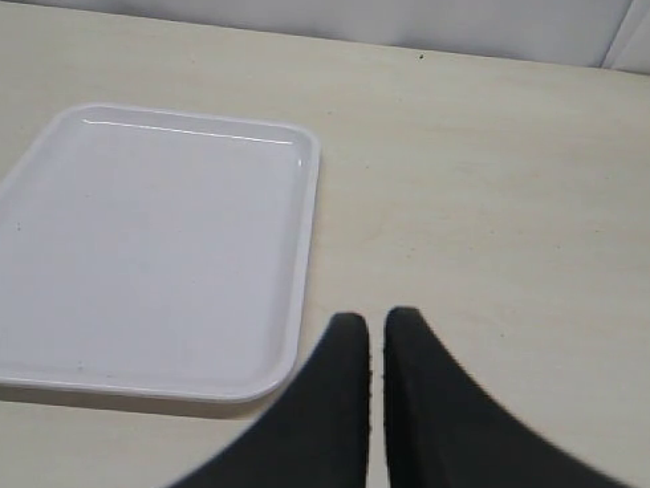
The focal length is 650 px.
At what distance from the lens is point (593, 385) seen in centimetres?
34.6

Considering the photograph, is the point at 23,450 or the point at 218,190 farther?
the point at 218,190

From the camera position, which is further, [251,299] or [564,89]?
[564,89]

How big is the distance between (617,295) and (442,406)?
0.362m

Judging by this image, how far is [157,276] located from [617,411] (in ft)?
0.838

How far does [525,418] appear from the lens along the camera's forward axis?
0.325m

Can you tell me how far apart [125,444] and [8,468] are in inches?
1.81

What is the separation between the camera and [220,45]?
633mm

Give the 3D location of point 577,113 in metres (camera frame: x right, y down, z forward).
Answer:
(0.233, -0.121, 0.592)

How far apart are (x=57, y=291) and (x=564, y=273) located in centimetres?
30.0

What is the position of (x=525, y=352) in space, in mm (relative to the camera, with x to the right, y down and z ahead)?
(110, 59, 359)

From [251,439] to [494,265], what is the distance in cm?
35.6

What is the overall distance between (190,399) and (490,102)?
0.406 metres

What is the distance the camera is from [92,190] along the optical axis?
0.432 meters

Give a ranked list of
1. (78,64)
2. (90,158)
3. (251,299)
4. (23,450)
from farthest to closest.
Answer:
1. (78,64)
2. (90,158)
3. (251,299)
4. (23,450)

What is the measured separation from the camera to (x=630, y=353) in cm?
36.6

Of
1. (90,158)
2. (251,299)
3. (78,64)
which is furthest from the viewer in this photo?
(78,64)

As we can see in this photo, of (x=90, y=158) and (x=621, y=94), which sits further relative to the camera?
(x=621, y=94)

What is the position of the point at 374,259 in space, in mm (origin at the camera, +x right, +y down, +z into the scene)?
(31, 9, 406)

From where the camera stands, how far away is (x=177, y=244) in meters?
0.399

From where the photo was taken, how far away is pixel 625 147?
1.801ft

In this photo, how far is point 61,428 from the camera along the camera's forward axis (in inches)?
11.85

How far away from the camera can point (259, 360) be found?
1.110ft
